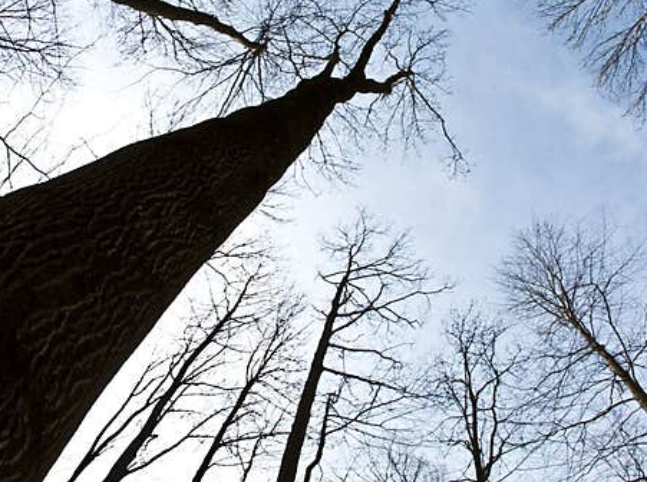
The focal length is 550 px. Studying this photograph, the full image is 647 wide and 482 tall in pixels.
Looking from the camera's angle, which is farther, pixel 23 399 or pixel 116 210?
pixel 116 210

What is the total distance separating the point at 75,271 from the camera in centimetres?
218

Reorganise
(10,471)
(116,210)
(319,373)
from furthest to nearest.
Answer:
(319,373) > (116,210) > (10,471)

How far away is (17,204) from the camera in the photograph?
7.85 feet

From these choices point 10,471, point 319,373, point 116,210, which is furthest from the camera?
point 319,373

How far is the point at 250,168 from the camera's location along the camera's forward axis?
3.20m

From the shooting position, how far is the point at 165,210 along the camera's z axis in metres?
2.62

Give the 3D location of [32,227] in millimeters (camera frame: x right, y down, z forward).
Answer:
(-1075, -70, 2234)

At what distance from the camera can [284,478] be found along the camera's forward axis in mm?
7043

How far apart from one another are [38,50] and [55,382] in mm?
4334

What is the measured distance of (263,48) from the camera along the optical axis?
6.41 meters

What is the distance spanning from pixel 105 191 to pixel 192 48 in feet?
13.6

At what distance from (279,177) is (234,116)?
48 cm

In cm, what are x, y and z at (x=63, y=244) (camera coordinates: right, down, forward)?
(-96, 0, 223)

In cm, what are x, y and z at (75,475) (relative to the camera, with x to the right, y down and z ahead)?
(-367, 351, 924)

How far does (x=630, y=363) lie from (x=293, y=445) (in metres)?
5.31

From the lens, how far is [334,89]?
4.74 metres

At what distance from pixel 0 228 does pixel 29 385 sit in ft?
2.07

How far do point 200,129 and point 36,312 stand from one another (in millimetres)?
1558

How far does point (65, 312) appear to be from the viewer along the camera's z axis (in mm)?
2075

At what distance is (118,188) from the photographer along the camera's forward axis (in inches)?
101

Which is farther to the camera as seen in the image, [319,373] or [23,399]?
[319,373]
